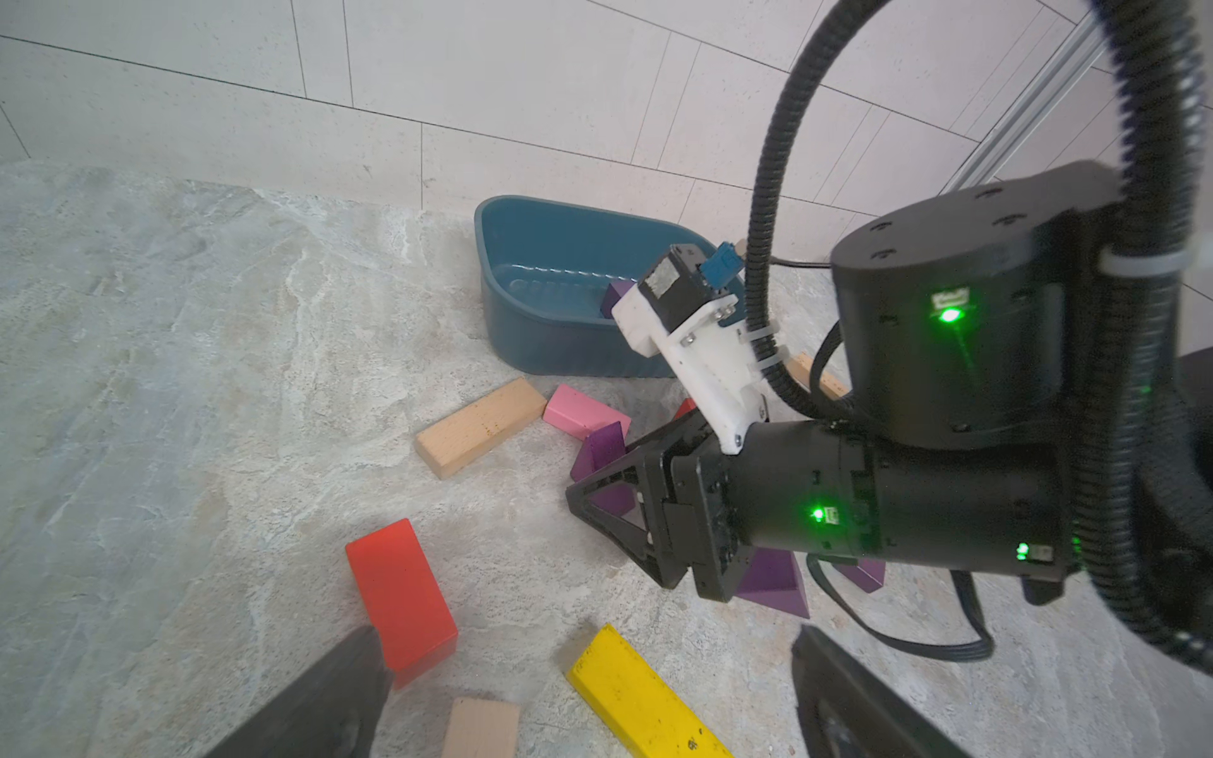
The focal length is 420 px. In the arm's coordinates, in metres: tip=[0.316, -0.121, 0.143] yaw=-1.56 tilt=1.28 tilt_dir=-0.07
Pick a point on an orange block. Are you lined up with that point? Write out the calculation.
Orange block: at (398, 585)
Where the gripper would land if it went straight down: (514, 734)
Offset right in the image ≈ -0.062 m
Offset up in the image ≈ 0.048 m
Image right, in the arm's axes = (cos(yaw), sin(yaw)) = (cos(-1.56), sin(-1.56)) = (0.011, -1.000)
Image up, in the arm's axes = (-sin(yaw), cos(yaw)) = (1.000, 0.011)
Move = offset right × image right + offset up × image up = -0.062 × (0.011, -1.000) + 0.048 × (1.000, 0.011) = (0.047, 0.063) m
New position = tip + move = (0.316, -0.121) + (0.047, 0.063) = (0.363, -0.058) m
Distance to move = √(0.047² + 0.063²) = 0.079 m
Lined up (within 0.02 m)? 0.079 ≥ 0.02, so no
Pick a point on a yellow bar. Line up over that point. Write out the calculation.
Yellow bar: at (651, 719)
Where the gripper would land if it went straight down: (514, 734)
Offset right in the image ≈ 0.064 m
Offset up in the image ≈ 0.007 m
Image right, in the arm's axes = (cos(yaw), sin(yaw)) = (cos(-1.56), sin(-1.56)) = (0.011, -1.000)
Image up, in the arm's axes = (-sin(yaw), cos(yaw)) = (1.000, 0.011)
Move = offset right × image right + offset up × image up = 0.064 × (0.011, -1.000) + 0.007 × (1.000, 0.011) = (0.008, -0.064) m
New position = tip + move = (0.316, -0.121) + (0.008, -0.064) = (0.324, -0.185) m
Distance to move = √(0.008² + (-0.064)²) = 0.064 m
Lined up already (within 0.02 m)? 0.064 ≥ 0.02, so no
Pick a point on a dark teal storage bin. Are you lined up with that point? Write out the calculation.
Dark teal storage bin: at (553, 248)
Where the gripper would land if it went straight down: (514, 734)
Offset right in the image ≈ -0.014 m, after correcting for the viewing angle (in raw pixels, the point is right of the landing spot)
Offset up in the image ≈ 0.368 m
Image right, in the arm's axes = (cos(yaw), sin(yaw)) = (cos(-1.56), sin(-1.56)) = (0.011, -1.000)
Image up, in the arm's axes = (-sin(yaw), cos(yaw)) = (1.000, 0.011)
Move = offset right × image right + offset up × image up = -0.014 × (0.011, -1.000) + 0.368 × (1.000, 0.011) = (0.368, 0.018) m
New position = tip + move = (0.316, -0.121) + (0.368, 0.018) = (0.684, -0.103) m
Distance to move = √(0.368² + 0.018²) = 0.368 m
Lined up (within 0.02 m)? 0.368 ≥ 0.02, so no
